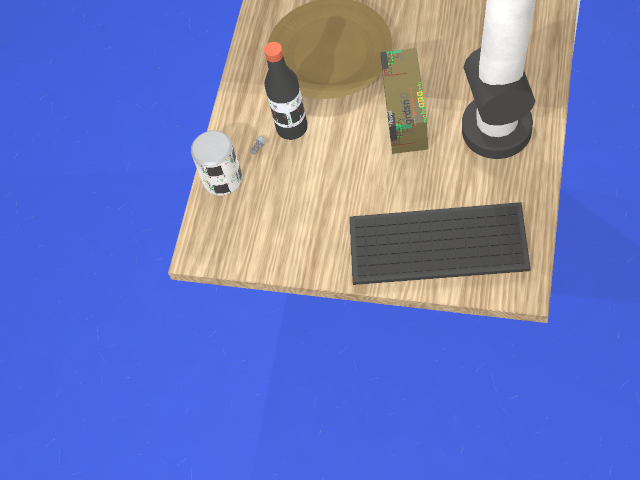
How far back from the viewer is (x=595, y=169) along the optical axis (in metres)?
3.000

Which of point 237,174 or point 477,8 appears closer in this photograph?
point 237,174

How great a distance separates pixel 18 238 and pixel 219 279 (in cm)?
139.4

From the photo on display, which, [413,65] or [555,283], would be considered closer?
[413,65]

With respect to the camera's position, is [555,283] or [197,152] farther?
[555,283]

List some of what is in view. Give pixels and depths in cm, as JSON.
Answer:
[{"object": "keyboard", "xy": [438, 243], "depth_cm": 186.3}, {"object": "box", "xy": [404, 101], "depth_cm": 192.5}]

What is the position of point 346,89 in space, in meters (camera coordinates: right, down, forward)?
(0.050, -0.283, 2.042)

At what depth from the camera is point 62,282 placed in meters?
3.026

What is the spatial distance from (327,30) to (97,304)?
1208 millimetres

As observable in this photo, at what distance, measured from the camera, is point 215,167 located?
189.4 centimetres

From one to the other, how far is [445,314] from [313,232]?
1.006m

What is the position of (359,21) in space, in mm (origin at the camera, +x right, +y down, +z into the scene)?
(77, -428, 2124)

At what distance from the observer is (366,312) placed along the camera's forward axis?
287.4 centimetres

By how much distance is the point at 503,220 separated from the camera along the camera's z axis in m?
1.870

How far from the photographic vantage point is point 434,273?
72.43 inches

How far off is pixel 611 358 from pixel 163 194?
52.01 inches

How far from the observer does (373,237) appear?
1883 millimetres

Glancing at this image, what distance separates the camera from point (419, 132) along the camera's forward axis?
1926mm
